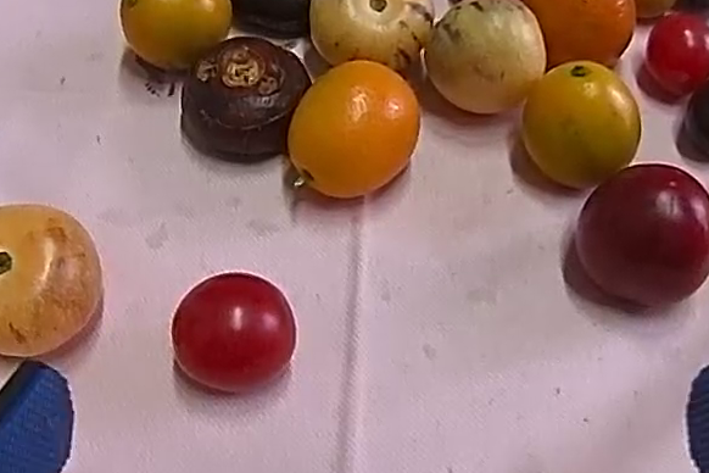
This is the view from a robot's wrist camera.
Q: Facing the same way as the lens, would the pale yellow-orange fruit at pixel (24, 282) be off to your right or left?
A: left
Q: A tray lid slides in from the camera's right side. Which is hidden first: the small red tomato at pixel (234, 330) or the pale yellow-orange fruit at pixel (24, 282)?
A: the small red tomato
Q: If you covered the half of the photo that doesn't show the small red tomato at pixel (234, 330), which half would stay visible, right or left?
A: left
